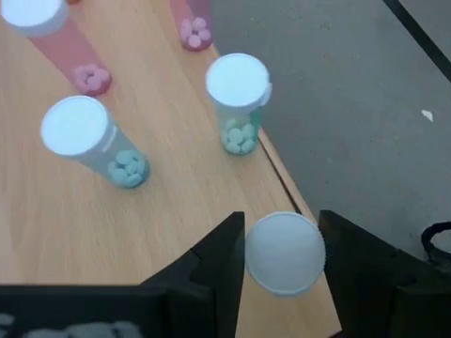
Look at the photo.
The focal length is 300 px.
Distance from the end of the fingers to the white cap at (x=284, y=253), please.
1.4cm
